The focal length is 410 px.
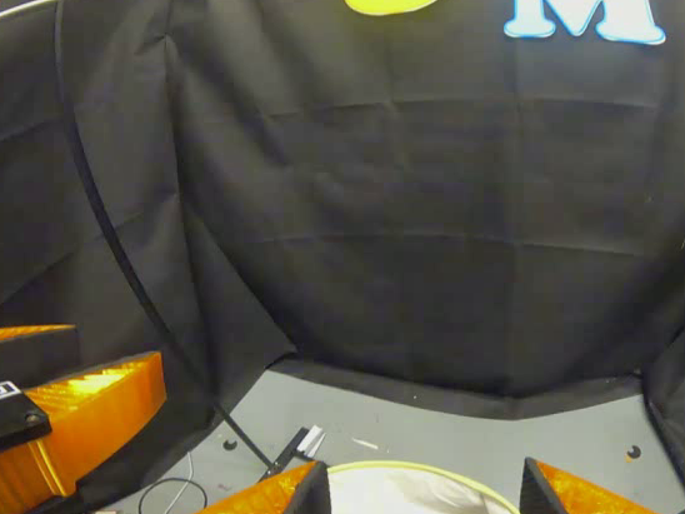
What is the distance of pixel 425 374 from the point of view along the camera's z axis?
0.982m

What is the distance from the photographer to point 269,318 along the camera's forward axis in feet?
3.597

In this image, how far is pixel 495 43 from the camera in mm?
666

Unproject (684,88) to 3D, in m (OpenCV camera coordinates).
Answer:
(0.675, -0.448, 0.542)

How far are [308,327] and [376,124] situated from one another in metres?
0.593

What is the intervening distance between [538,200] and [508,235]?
0.106 m

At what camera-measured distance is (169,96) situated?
2.909 ft

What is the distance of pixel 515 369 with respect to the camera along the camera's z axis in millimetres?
897

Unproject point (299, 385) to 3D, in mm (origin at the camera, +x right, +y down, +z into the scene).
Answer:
(-125, 380, 1009)

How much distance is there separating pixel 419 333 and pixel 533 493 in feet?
2.780

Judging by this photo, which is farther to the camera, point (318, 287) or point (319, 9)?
point (318, 287)

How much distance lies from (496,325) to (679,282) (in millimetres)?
499

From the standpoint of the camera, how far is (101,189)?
742mm

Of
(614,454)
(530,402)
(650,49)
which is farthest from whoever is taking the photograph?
(530,402)

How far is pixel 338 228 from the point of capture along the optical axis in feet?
2.956

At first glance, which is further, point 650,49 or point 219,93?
point 219,93

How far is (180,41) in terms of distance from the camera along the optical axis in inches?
32.58
